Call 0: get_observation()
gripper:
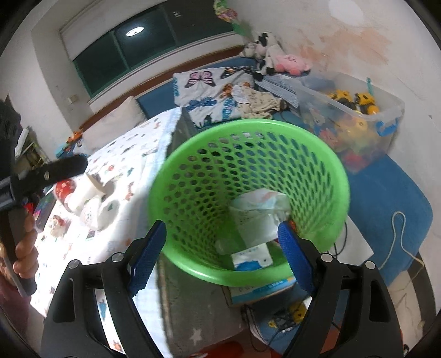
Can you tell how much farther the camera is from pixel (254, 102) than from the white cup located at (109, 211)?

68.1 cm

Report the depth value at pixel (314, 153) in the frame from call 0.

23.0 cm

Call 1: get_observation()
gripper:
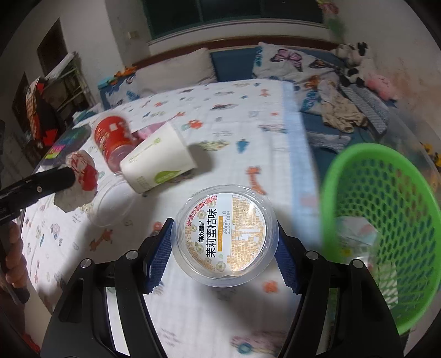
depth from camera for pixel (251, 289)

12.1 cm

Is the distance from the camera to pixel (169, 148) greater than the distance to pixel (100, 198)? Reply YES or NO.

NO

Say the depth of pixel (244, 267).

9.2 cm

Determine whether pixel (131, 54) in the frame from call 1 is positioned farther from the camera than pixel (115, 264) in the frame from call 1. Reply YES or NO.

YES

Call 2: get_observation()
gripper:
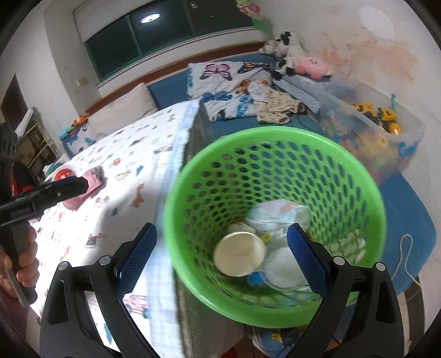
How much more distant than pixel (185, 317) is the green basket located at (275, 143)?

15.2 cm

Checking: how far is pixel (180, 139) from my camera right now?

34.0 cm

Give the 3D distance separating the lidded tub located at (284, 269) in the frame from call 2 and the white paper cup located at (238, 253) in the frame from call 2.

8.4 cm

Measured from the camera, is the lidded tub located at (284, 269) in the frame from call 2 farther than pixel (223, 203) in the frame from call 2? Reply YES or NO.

NO

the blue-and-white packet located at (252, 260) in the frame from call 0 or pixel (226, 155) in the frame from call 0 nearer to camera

the blue-and-white packet located at (252, 260) in the frame from call 0

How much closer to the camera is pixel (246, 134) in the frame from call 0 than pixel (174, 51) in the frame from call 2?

112.0 cm

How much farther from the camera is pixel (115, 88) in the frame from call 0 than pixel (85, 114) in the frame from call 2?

32.4 cm

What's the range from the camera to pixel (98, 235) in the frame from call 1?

17.9 cm

